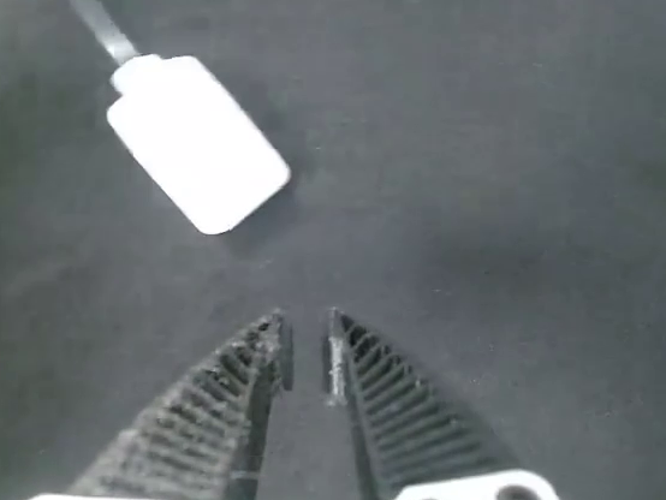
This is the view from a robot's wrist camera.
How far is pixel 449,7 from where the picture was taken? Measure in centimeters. 18.9 cm
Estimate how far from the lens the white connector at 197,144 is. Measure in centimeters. 16.7 cm
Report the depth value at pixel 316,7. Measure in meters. 0.185 m
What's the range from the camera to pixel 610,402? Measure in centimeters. 20.4 cm
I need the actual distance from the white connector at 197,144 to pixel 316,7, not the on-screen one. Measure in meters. 0.064 m
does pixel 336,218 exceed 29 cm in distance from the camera no
